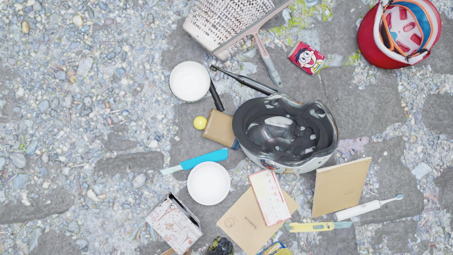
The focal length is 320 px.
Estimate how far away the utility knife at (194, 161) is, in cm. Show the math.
Edge pixels: (161, 173), (227, 152)
Actual span parallel to the image plane ≈ 20.1 cm
Apparent span = √((227 - 161)² + (173 - 152)²) = 69 px
Distance from the camera = focal length × actual span / apparent span = 320 × 20.1 / 69 = 93.2 cm
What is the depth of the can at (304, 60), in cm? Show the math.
Edge pixels: (293, 48), (320, 67)
Actual span parallel to the image plane ≈ 9.7 cm
Apparent span = √((320 - 293)² + (67 - 48)²) = 33 px
Distance from the camera = focal length × actual span / apparent span = 320 × 9.7 / 33 = 94.1 cm
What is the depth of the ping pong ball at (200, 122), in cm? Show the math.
Edge pixels: (200, 115), (200, 130)
Actual span parallel to the image plane ≈ 4.1 cm
Apparent span = 130 - 115 = 15 px
Distance from the camera = focal length × actual span / apparent span = 320 × 4.1 / 15 = 87.5 cm
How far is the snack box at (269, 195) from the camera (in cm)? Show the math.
Edge pixels: (259, 171), (279, 222)
Actual span parallel to the image plane ≈ 15.9 cm
Apparent span = √((279 - 259)² + (222 - 171)²) = 55 px
Distance from the camera = focal length × actual span / apparent span = 320 × 15.9 / 55 = 92.5 cm
